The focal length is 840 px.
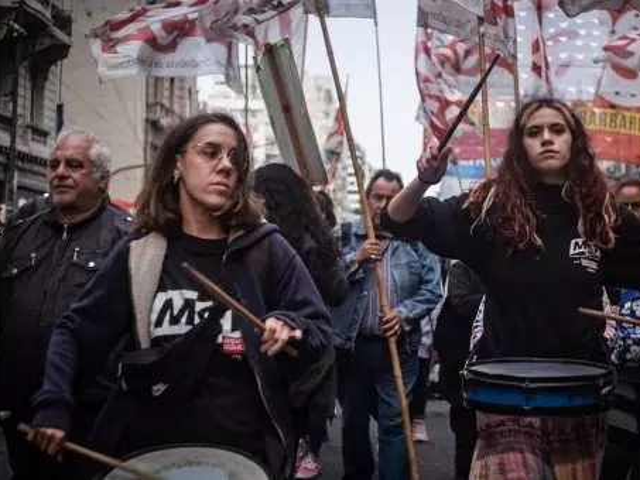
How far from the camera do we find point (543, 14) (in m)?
7.73

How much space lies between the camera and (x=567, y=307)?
3002 millimetres

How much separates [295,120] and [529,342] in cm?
184

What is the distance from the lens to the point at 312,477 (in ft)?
20.6

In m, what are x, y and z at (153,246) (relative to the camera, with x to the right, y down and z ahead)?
(-0.54, 0.02, 2.75)

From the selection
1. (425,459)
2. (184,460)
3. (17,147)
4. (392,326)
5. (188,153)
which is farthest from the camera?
(17,147)

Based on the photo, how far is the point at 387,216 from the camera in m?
3.17

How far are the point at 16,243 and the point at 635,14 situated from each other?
626cm

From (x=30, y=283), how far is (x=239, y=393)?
1.77m

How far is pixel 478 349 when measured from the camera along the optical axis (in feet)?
10.8

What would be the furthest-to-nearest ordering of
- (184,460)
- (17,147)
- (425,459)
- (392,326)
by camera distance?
(17,147), (425,459), (392,326), (184,460)

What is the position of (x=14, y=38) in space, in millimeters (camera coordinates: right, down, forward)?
(-9186, -6074, 25848)

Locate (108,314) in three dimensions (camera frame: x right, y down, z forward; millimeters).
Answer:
(-677, 238, 2725)

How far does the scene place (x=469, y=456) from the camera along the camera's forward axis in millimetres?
4955

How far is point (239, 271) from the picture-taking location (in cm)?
271

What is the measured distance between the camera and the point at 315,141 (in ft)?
14.1

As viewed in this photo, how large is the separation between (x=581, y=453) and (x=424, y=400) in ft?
15.8

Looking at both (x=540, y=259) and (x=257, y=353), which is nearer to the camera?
(x=257, y=353)

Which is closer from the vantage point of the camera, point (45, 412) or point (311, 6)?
point (45, 412)

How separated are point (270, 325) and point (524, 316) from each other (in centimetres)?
108

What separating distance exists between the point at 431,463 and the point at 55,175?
3.89 meters

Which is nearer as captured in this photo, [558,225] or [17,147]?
[558,225]

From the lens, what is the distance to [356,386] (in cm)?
529
